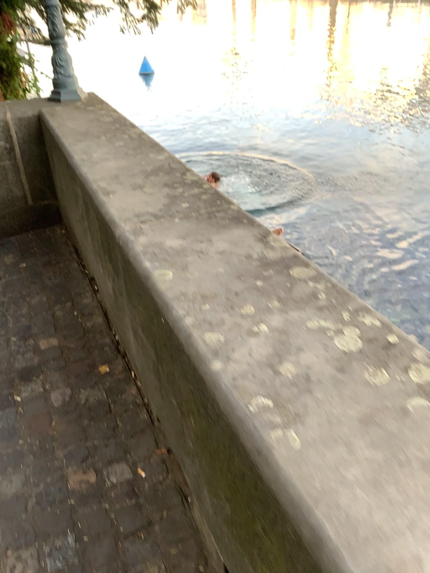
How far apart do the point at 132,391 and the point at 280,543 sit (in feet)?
3.97

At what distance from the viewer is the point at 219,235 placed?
1.45 m

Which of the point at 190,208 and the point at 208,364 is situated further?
the point at 190,208

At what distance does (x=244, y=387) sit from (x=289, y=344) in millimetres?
158

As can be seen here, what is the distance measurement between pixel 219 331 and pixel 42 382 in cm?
124

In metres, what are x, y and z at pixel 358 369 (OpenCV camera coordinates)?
(0.28, 0.17, 0.95)

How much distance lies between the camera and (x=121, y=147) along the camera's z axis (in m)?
2.27

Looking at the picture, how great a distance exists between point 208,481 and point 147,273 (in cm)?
55

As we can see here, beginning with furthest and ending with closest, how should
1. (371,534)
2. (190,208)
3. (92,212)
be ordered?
(92,212) → (190,208) → (371,534)

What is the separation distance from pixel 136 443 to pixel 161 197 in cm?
89

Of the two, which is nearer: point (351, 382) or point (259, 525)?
point (259, 525)

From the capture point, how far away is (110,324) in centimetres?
233

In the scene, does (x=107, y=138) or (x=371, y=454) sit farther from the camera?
(x=107, y=138)

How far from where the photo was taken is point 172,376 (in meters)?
1.22

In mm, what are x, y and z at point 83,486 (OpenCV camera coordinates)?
(-436, 659, 1575)

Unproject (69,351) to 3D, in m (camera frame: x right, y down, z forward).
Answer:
(-0.67, 0.30, 2.18)

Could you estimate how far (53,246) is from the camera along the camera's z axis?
10.3 feet

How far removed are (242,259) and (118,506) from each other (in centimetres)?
87

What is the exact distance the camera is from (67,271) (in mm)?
2854

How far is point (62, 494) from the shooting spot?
155 centimetres

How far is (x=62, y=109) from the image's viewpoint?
299cm

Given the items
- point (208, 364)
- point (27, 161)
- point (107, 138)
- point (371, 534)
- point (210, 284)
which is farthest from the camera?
point (27, 161)

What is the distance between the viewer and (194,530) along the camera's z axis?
4.61ft
